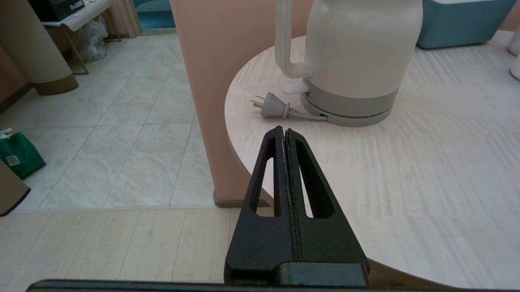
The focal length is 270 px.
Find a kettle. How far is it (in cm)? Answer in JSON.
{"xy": [363, 31], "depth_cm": 30.7}
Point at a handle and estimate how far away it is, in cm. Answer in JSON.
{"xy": [297, 70], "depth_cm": 36.6}
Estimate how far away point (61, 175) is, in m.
1.367
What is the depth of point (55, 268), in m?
1.036
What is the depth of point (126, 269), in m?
1.022
